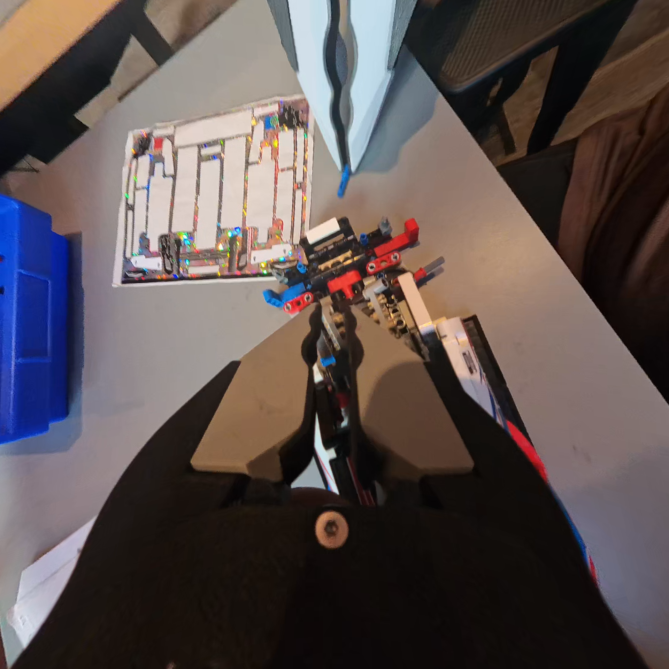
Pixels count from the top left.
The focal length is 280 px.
Check: the surface at (648, 186) nearer than 9 centimeters to camera? Write 1 for yes and 0 for no.

0

Can you tell how far the surface at (243, 334) is from the camera? Reply in plain English.

About 23.7 centimeters.

Not the pixel distance, the real one: how far is the surface at (648, 186) from the surface at (231, 330)? Reply in plain English.

Roughly 33.9 centimeters in a straight line.

I need to know which of the surface at (654, 347) and the surface at (221, 5) is farther from the camera. Reply in plain English.

The surface at (221, 5) is deeper.

Would the surface at (52, 470) be more than 20 centimeters from the camera in this shot? Write 1 for yes and 0 for no.

1

What's the camera's distance to the surface at (231, 330)? Reply in plain English.

The surface at (231, 330) sits about 24.0 centimeters away.

From the camera, how far is the surface at (321, 218)? Reply in plain English.

Approximately 22.8 centimeters.

